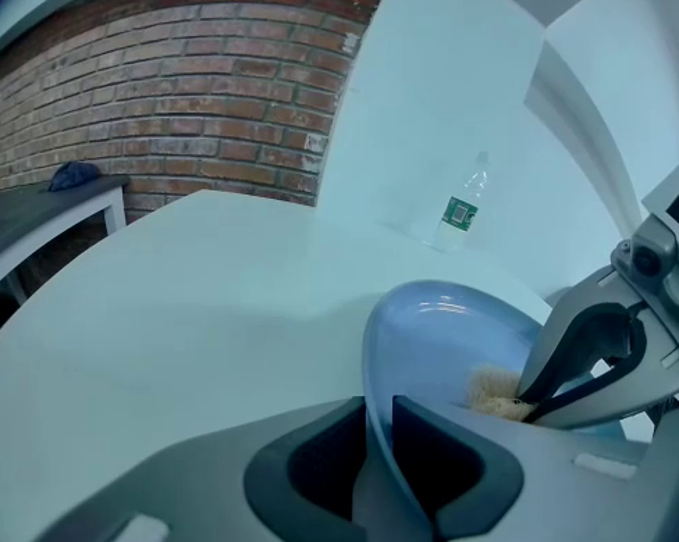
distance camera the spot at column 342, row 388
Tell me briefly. The camera is 4.8 in from the spot at column 342, row 388.
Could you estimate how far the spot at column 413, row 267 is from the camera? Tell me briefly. It's roughly 12.7 in from the lens.
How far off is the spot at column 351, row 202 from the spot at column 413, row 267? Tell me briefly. Roughly 9.2 in in a straight line.
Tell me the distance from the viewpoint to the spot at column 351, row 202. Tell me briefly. The spot at column 351, row 202 sits about 18.7 in away.
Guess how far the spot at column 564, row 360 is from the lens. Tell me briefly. Looks like 3.1 in.
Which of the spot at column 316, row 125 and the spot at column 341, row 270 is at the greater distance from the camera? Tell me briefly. the spot at column 316, row 125
